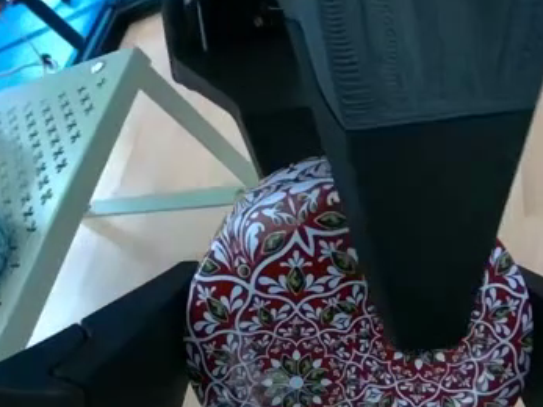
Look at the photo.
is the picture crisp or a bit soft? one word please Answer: soft
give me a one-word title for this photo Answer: gripper
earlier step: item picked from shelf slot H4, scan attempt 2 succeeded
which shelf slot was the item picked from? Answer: it was picked from shelf slot H4.
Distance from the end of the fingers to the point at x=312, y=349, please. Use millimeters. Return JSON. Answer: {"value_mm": 24}
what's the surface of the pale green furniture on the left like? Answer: rows of small punched holes
